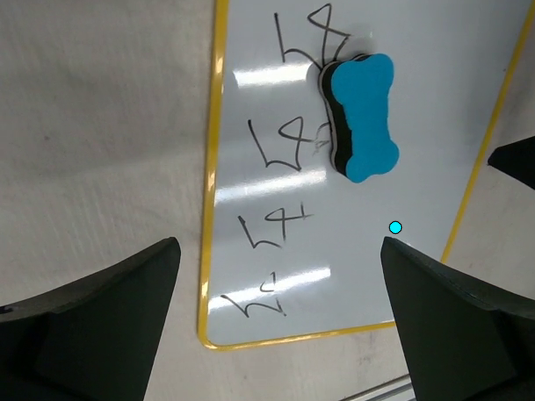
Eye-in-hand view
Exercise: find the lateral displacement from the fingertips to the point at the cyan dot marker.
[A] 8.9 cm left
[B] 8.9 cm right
B
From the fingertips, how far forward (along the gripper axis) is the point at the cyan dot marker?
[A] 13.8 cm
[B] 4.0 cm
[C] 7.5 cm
C
